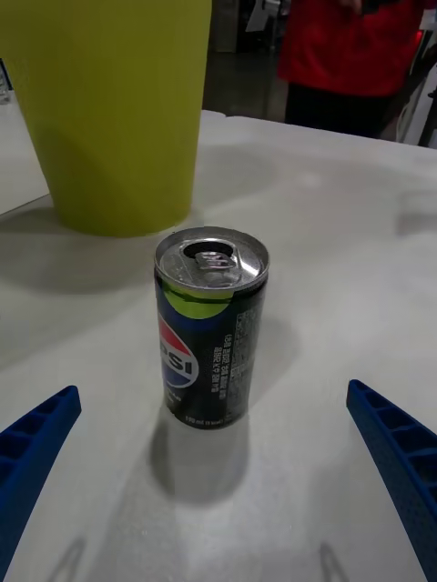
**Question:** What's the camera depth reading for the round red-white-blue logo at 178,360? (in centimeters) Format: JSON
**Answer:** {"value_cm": 17.2}

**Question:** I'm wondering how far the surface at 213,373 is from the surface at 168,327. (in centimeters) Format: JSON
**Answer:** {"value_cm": 3.2}

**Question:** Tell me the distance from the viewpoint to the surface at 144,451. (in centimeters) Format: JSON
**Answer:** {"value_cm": 19.2}

